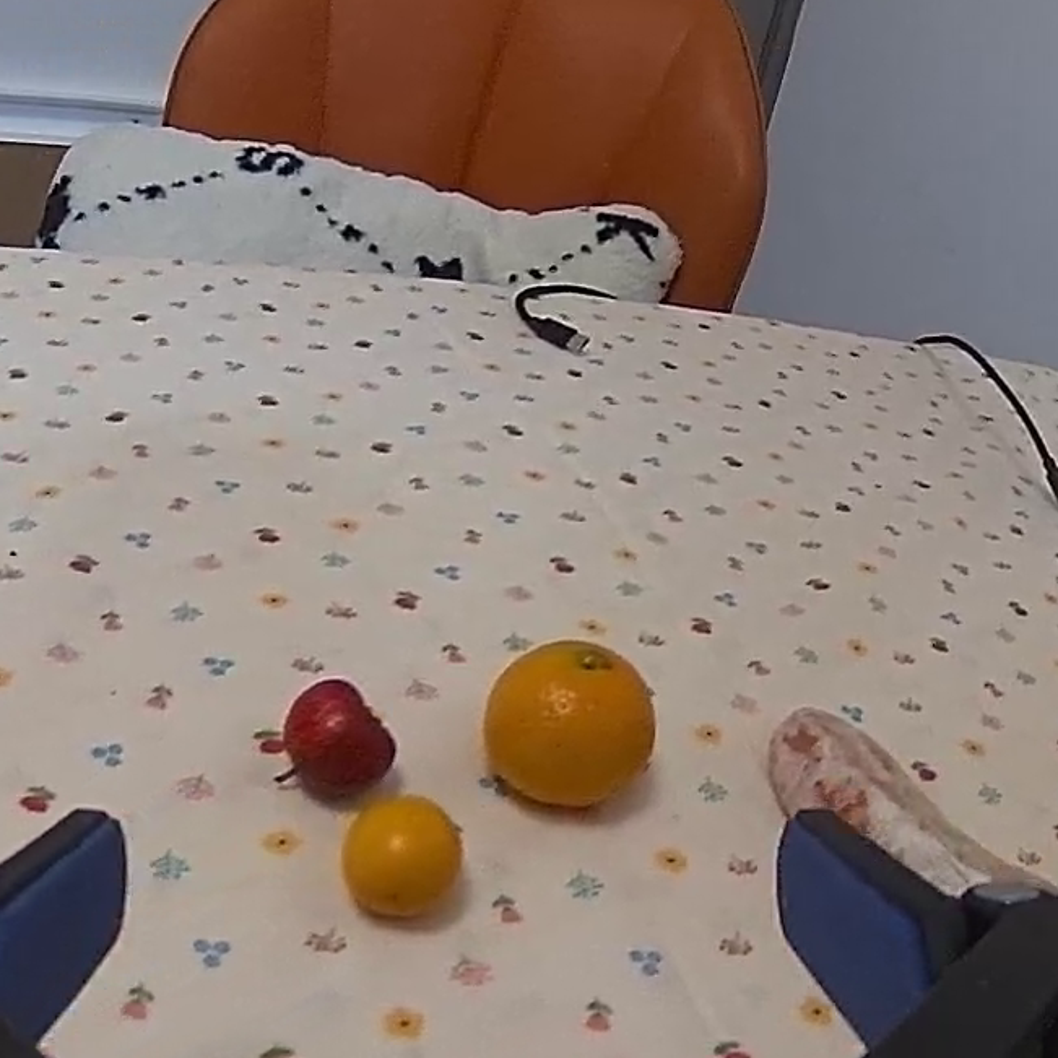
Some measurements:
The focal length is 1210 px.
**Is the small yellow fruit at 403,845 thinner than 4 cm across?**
yes

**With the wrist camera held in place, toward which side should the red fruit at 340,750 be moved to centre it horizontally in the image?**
right

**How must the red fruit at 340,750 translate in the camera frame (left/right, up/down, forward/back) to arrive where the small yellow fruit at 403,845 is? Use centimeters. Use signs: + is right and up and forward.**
+1.5, -1.5, -2.4

